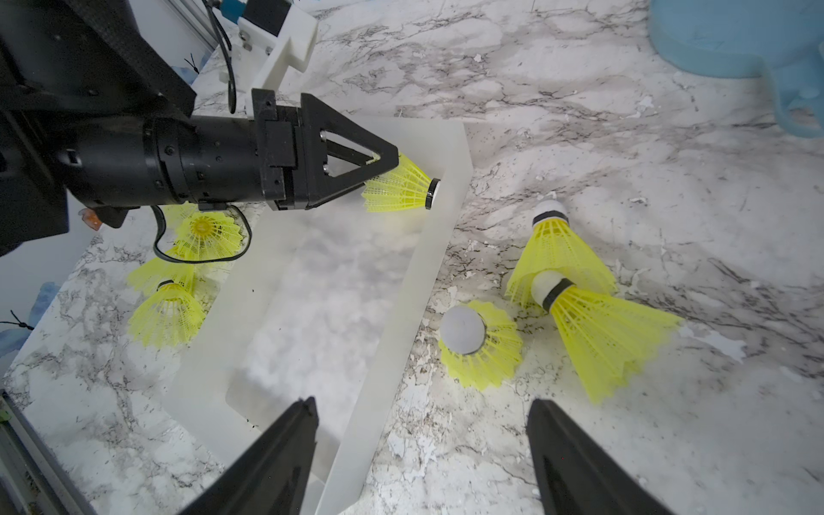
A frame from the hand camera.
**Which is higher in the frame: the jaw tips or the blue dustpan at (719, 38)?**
The blue dustpan at (719, 38) is higher in the frame.

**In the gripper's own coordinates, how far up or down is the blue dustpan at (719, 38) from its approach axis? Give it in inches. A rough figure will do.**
For the arm to point straight at the blue dustpan at (719, 38), its up/down shift in the gripper frame is 5 inches up.

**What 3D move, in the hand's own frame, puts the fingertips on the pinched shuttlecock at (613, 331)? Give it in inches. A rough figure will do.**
Right by 4 inches, then down by 1 inch, then forward by 3 inches.

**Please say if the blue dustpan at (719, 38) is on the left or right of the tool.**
Right.

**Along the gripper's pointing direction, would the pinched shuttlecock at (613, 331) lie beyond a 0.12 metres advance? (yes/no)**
No.

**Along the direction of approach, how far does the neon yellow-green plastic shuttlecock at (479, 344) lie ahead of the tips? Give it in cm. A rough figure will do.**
6 centimetres.

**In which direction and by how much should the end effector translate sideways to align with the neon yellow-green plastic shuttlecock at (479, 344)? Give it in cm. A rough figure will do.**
Right by 4 centimetres.

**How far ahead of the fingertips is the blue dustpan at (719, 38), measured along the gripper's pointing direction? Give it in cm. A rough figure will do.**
23 centimetres.

